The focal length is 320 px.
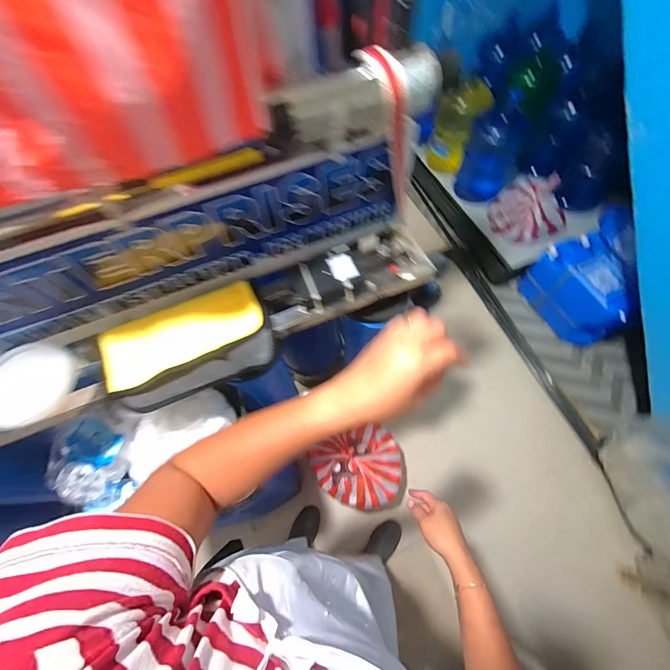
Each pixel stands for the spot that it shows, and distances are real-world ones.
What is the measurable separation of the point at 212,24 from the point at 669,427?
1.385 metres

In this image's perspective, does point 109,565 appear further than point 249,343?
No

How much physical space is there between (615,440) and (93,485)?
152.2cm

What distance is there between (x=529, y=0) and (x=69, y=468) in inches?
99.51

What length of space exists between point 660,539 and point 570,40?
2193 mm

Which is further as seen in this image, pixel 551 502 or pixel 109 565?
pixel 551 502

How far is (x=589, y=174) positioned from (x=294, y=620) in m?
2.047

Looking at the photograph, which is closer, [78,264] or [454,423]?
[78,264]

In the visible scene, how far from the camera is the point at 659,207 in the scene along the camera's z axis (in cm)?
91.8

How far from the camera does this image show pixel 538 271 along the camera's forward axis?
1486mm

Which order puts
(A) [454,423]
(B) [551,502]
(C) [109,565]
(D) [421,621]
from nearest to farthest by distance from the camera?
(C) [109,565]
(D) [421,621]
(B) [551,502]
(A) [454,423]

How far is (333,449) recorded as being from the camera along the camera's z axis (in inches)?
46.49

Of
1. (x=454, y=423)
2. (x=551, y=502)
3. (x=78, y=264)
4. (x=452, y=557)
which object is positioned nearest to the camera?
(x=78, y=264)

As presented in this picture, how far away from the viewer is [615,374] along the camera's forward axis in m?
1.394

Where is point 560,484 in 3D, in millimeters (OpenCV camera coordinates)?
(887, 587, 1253)

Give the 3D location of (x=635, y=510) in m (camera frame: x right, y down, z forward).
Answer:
(1.016, 0.596, 1.081)

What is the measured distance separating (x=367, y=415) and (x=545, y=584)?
1.428m

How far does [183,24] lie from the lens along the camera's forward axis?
0.223m

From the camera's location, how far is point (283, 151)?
36.1 cm

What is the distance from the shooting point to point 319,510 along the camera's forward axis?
125.0 cm

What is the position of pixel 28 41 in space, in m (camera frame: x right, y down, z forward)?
(-0.190, -0.182, 0.197)

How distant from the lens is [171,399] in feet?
1.475

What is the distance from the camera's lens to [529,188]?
1474 mm
